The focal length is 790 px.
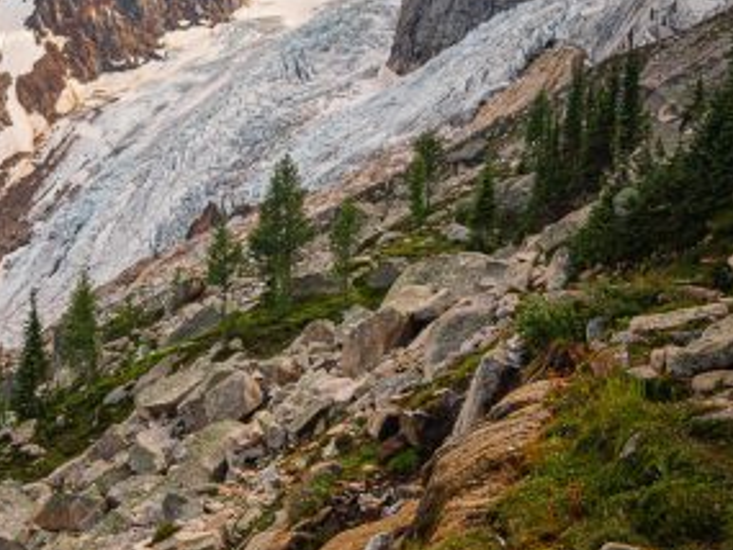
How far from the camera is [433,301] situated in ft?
114

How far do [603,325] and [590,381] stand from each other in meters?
4.31

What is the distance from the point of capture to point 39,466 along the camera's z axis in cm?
4458

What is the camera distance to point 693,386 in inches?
550

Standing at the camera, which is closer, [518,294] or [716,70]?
[518,294]

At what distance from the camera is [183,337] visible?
6990 cm

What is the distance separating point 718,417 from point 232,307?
6033 cm

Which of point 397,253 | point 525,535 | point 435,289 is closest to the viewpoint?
point 525,535

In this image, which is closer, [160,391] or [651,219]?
[651,219]

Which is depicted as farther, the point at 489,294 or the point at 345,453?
the point at 489,294

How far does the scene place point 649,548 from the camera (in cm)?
912

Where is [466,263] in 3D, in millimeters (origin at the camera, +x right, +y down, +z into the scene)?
(4735, -643, 42879)

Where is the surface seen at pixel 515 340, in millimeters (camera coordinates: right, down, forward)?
(3286, 1533, 19774)

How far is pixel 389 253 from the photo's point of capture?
66918mm

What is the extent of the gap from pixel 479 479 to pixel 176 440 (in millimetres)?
24629

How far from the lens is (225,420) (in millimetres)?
33279

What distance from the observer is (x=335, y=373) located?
1325 inches

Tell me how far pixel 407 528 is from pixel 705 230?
815 inches

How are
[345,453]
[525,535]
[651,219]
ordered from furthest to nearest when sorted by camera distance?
[651,219] > [345,453] > [525,535]

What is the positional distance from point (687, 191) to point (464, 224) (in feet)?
121

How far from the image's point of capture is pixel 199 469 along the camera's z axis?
27.3 meters

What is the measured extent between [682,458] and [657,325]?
7591 millimetres

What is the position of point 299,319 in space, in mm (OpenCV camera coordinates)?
(-4623, 2816, 49921)
